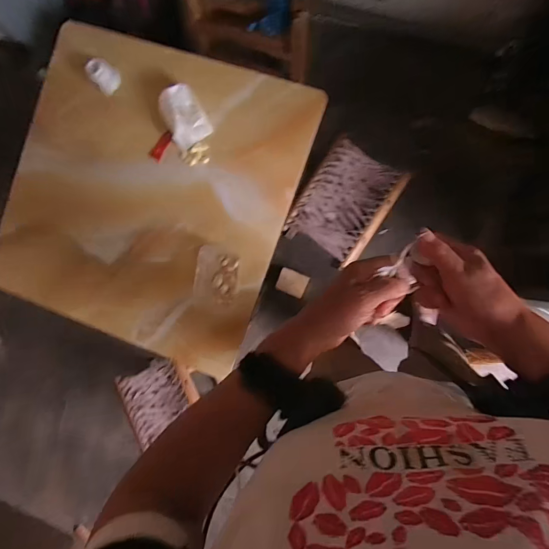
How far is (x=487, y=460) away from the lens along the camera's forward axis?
225mm

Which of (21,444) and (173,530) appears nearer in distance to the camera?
(173,530)

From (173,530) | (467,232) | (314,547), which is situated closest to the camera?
(314,547)

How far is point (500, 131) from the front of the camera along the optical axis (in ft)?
3.77

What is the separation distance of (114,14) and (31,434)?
5.235 ft

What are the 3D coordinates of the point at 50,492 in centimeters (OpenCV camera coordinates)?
(-88.0, 85.6, 138.0)

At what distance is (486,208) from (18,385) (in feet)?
6.21

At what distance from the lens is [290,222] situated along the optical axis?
1.02 metres

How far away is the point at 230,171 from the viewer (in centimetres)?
93.2

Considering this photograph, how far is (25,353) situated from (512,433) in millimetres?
1643

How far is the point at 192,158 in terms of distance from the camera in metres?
0.92

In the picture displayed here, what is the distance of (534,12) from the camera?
918 mm

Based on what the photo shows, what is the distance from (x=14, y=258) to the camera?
97.1cm

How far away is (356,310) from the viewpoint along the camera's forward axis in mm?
318

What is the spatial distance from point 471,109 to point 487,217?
0.38 m

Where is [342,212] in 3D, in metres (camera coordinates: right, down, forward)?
(0.195, -0.177, 1.006)

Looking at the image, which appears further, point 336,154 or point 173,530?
point 336,154

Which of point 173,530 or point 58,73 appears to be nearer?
point 173,530

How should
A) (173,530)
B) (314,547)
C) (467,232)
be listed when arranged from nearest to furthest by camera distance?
(314,547)
(173,530)
(467,232)

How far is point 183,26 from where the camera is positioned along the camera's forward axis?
1.09 meters

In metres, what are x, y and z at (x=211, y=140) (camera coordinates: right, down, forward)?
(-0.163, -0.349, 0.913)

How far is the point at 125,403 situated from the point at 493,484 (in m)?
1.09

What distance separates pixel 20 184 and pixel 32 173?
0.142ft
